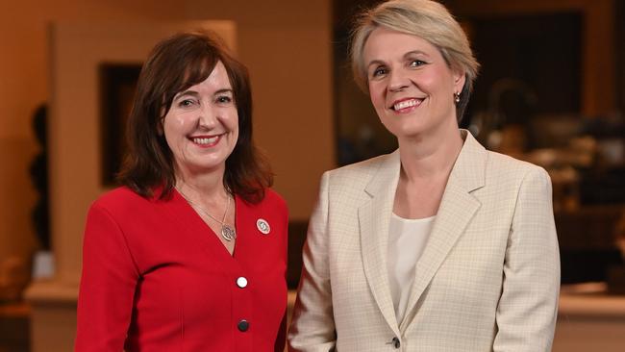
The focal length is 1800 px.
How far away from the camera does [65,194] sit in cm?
983

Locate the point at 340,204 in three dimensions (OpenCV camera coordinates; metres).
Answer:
(0.07, 0.07, 4.16)

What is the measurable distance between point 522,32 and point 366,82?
43.3ft

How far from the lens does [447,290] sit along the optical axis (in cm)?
373

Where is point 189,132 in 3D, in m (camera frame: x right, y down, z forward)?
(-0.26, -0.09, 3.85)

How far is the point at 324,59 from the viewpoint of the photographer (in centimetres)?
1226

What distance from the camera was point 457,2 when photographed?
56.9 feet

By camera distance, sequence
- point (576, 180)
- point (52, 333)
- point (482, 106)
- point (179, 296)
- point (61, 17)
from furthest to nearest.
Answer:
point (482, 106)
point (576, 180)
point (61, 17)
point (52, 333)
point (179, 296)

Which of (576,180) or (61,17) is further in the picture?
(576,180)

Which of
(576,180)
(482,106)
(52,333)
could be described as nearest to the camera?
(52,333)

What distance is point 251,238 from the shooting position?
13.3 feet

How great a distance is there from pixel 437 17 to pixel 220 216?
0.68 meters

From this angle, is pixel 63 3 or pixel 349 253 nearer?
pixel 349 253

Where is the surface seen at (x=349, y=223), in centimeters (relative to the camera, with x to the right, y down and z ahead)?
(8, 11, 410)

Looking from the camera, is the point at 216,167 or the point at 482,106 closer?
the point at 216,167

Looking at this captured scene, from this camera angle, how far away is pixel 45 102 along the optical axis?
12.0 meters

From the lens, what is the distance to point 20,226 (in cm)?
1185

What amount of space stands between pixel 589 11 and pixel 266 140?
5346mm

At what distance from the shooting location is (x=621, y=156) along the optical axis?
50.1ft

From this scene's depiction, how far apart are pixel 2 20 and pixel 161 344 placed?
7907 millimetres

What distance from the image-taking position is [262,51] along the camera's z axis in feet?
40.0

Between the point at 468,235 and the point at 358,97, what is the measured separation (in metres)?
9.48

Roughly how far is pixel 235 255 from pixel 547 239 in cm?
69
